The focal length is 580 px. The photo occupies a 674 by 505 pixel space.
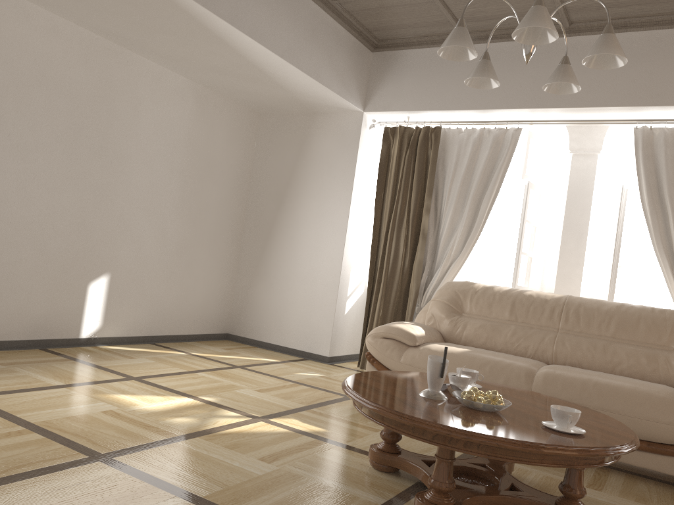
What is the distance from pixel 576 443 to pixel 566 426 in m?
0.15

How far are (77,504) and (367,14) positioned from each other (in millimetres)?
4043

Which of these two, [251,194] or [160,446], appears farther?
[251,194]

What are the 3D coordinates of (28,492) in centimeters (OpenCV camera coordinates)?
(-99, 77, 187)

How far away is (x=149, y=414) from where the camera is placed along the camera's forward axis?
9.53 feet

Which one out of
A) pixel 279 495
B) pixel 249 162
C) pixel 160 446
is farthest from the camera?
pixel 249 162

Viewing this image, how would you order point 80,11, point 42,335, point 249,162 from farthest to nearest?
point 249,162, point 42,335, point 80,11

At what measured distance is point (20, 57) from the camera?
3.81 m

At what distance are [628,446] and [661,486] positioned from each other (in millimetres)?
1222

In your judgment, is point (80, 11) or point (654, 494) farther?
point (80, 11)

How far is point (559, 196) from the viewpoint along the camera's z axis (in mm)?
5236

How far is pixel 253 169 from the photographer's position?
5890 mm

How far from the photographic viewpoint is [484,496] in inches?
86.4

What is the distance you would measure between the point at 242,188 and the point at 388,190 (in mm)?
1517

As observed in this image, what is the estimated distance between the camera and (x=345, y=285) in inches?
211

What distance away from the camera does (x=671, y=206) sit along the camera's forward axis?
4122 millimetres

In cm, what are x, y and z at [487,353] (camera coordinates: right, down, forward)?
(90, 60, 347)

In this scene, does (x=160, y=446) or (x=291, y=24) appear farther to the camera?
(x=291, y=24)

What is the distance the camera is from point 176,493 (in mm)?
2022

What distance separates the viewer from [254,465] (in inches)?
94.7

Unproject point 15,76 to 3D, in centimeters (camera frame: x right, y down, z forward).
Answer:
(-209, -114, 379)

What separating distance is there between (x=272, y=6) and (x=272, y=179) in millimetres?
1976

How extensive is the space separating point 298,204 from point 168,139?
1.33 m
